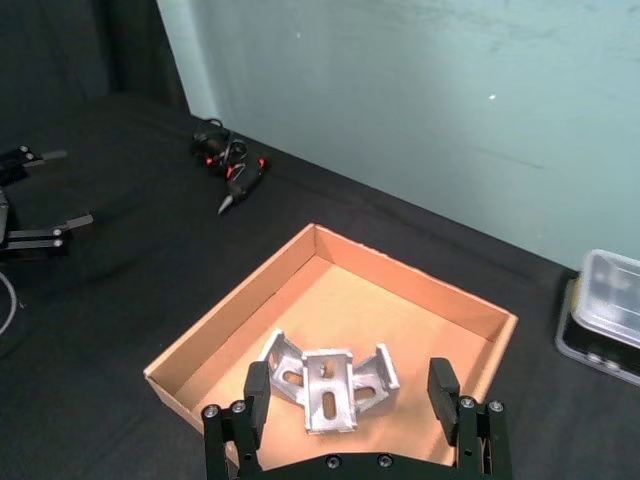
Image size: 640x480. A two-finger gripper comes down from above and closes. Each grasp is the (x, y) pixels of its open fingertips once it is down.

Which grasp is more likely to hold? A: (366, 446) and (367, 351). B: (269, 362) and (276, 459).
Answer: A

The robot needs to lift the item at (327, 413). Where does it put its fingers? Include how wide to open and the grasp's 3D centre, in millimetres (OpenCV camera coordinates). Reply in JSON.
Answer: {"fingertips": [[292, 384], [402, 413]], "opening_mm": 82, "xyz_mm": [19, 114, 284]}

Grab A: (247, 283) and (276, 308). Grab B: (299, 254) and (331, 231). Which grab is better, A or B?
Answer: A

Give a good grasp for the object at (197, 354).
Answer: [[177, 441], [209, 412]]

